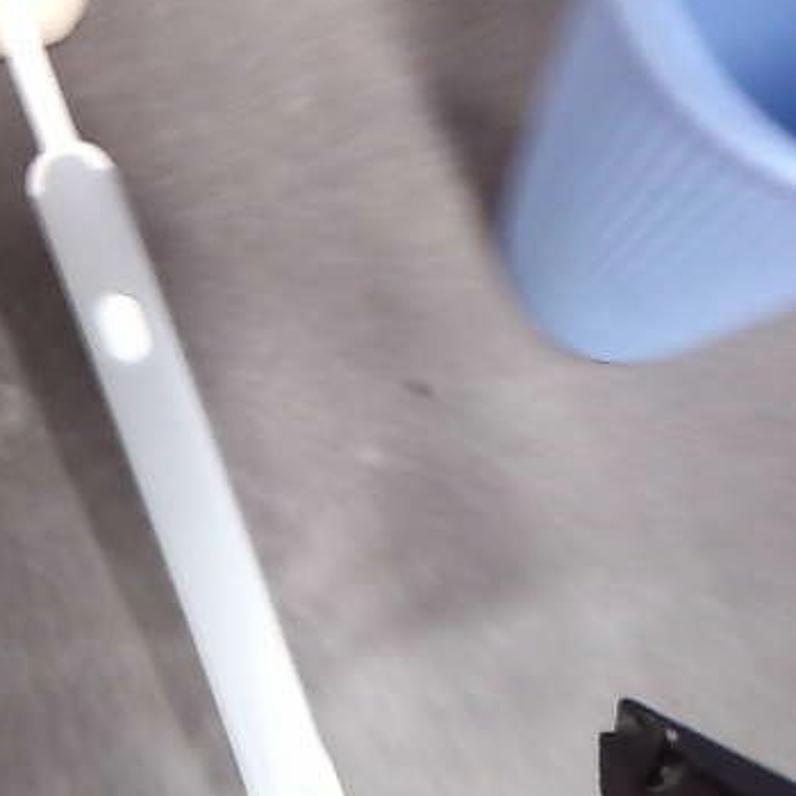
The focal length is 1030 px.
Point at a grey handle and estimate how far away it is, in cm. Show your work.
Location: (178, 508)
Endpoints: (155, 530), (234, 502)
Span in the image = √((234 − 155)² + (530 − 502)²) = 84 px
Physical span ≈ 1.8 cm
Depth = focal length × physical span ÷ span in the image = 1030 × 1.8 ÷ 84 = 22.1 cm
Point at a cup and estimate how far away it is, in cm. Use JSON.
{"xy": [724, 169], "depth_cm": 15.2}
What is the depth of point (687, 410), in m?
0.25
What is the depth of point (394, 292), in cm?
24.9
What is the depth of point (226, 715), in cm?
22.2
